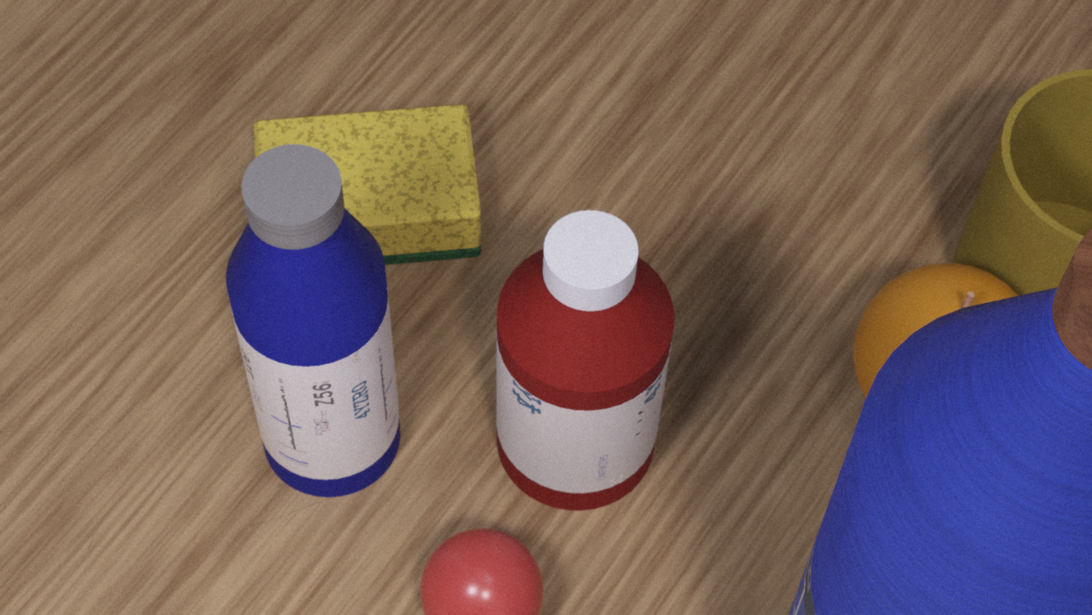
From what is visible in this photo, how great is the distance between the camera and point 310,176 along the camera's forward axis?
1.812 ft

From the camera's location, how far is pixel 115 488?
0.674 meters

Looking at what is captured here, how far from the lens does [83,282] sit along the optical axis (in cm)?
72.1

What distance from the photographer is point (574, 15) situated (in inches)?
31.49

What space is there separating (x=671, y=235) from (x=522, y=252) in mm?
61

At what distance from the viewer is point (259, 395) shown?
62.6 cm

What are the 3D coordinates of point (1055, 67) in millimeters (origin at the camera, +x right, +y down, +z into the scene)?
(220, -104, 791)

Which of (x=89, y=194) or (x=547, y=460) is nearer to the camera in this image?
(x=547, y=460)

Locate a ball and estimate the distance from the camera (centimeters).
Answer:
(481, 576), 61.4 centimeters

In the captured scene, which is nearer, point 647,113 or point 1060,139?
point 1060,139

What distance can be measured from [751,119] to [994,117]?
0.339 feet

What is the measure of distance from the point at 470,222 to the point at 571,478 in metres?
0.117

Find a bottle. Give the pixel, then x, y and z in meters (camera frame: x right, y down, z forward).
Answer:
[313, 326], at (-0.073, 0.006, 0.576)

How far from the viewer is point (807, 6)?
2.644 feet

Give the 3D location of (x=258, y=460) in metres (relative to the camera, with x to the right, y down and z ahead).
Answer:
(-0.107, 0.057, 0.682)

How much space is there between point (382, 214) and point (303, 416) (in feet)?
0.367

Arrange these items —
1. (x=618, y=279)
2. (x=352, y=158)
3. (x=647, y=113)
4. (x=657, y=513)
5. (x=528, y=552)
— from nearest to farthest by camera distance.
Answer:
(x=618, y=279) < (x=528, y=552) < (x=657, y=513) < (x=352, y=158) < (x=647, y=113)

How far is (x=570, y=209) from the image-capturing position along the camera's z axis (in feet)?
2.446

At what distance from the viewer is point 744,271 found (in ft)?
2.400
